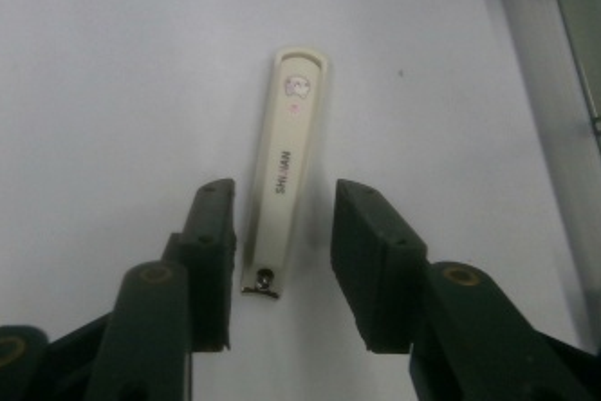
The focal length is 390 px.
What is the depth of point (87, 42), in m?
0.12
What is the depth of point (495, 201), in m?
0.12
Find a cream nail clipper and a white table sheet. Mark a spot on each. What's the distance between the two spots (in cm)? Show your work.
Cream nail clipper: at (282, 170), depth ~ 10.9 cm
White table sheet: at (65, 103), depth ~ 11.8 cm
Gap in the image plane ~ 6.8 cm
Depth gap = 11.8 - 10.9 = 0.9 cm
Distance = sqrt(gap in the image plane**2 + depth gap**2) = sqrt(6.8**2 + 0.9**2) = 6.9 cm
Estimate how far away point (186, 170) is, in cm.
11.7
